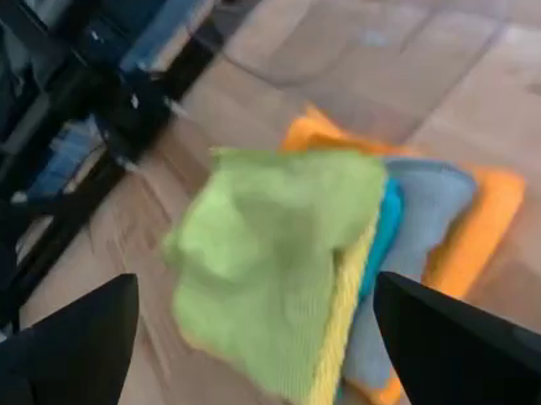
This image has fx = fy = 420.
Q1. Is the gripper going to be short of the orange towel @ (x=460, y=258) even after moving 5 cm in the direction it points? Return JSON.
A1. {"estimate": true}

Q2. Measure the sideways offset of the orange towel from the jaws. In centimeters, please. A rough figure will do. Return JSON. Positive means right.
A2. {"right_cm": 13}

